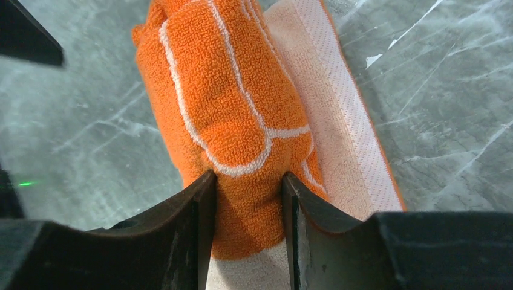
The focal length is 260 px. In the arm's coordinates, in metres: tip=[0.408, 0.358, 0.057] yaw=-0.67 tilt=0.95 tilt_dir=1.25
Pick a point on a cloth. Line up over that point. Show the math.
Cloth: at (246, 75)
Where the gripper would land: (251, 176)
Error right in the picture ~ 0.009 m
Error up in the picture ~ 0.051 m
Picture right, in the arm's axes = (cos(yaw), sin(yaw)) = (cos(-0.67), sin(-0.67)) = (0.784, -0.621)
Picture up, in the arm's axes = (-sin(yaw), cos(yaw)) = (0.621, 0.784)
Move = error right * picture right + error up * picture up = 0.009 * (0.784, -0.621) + 0.051 * (0.621, 0.784) = (0.039, 0.034) m
Goal = tip + move = (0.408, 0.358) + (0.039, 0.034) = (0.447, 0.392) m
Distance to move = sqrt(0.039**2 + 0.034**2) = 0.052 m
Lined up already (within 0.02 m)? 0.052 >= 0.02, so no
